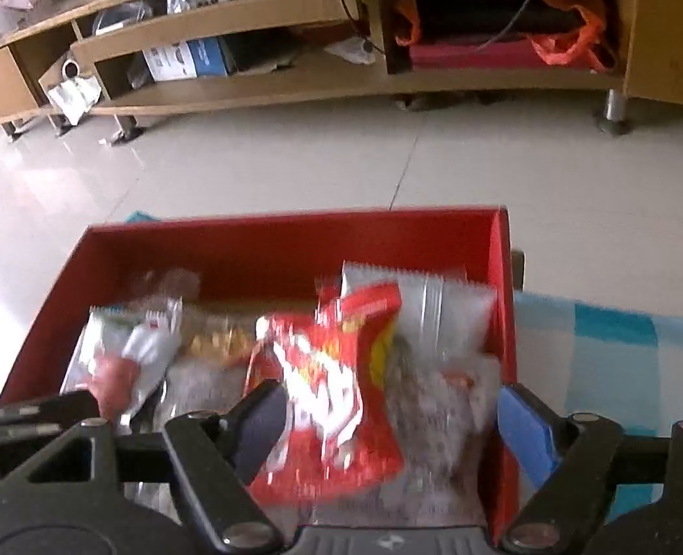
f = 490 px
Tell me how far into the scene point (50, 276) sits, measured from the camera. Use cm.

86.2 centimetres

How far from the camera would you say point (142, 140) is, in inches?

43.2 inches

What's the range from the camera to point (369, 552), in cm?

5.4 centimetres

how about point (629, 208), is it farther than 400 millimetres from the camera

yes

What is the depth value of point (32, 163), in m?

1.251 metres

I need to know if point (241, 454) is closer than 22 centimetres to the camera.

yes

